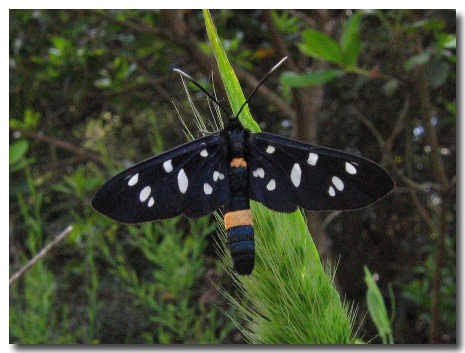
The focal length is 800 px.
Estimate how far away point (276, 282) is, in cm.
9.1
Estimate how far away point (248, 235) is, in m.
0.092
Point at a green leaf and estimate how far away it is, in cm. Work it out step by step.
Location: (229, 76)
Edge pixels: (203, 11), (252, 131)
Span in pixels = sqrt((252 - 203)^2 + (131 - 11)^2) = 130 px
True span ≈ 1.4 cm
Distance = focal length * true span / span in pixels = 800 * 1.4 / 130 = 8.6 cm
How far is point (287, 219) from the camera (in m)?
0.090
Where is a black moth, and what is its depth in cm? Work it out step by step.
Location: (241, 182)
Edge pixels: (98, 190), (387, 174)
Span in pixels = sqrt((387 - 98)^2 + (190 - 174)^2) = 289 px
True span ≈ 3.8 cm
Distance = focal length * true span / span in pixels = 800 * 3.8 / 289 = 10.5 cm
